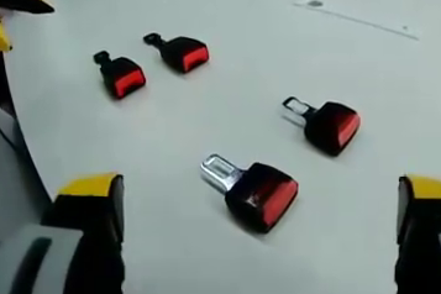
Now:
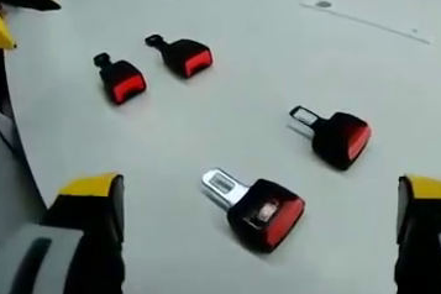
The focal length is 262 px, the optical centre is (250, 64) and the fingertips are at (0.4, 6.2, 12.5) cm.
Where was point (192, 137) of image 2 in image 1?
[190, 128]
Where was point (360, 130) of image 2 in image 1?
[349, 118]
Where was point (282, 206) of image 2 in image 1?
[277, 188]
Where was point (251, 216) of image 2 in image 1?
[248, 197]
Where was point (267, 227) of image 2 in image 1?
[263, 207]
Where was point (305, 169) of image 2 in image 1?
[298, 154]
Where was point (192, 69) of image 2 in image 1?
[189, 65]
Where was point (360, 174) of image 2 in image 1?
[350, 160]
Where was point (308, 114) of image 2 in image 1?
[300, 104]
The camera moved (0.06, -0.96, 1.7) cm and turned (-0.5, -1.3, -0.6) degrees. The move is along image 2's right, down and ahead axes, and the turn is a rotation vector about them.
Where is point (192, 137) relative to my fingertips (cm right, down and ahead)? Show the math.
In image 1: (190, 128)
Lens distortion: too large to triangulate
Depth ~ 26.9 cm
Right of the camera ~ -6.3 cm
Down from the camera ~ 7.9 cm
From the fingertips = (right, down, depth) - fingertips = (-6.3, 7.9, 26.9) - (0.4, 6.2, 12.5) = (-6.7, 1.7, 14.4) cm
Would closing now pinch that exact spot? no
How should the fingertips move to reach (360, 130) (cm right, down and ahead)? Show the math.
In image 1: (349, 118)
Lens distortion: too large to triangulate
Depth ~ 23.1 cm
Right of the camera ~ 10.6 cm
Down from the camera ~ 6.4 cm
From the fingertips = (right, down, depth) - fingertips = (10.6, 6.4, 23.1) - (0.4, 6.2, 12.5) = (10.2, 0.2, 10.6) cm
Would closing now pinch that exact spot? no
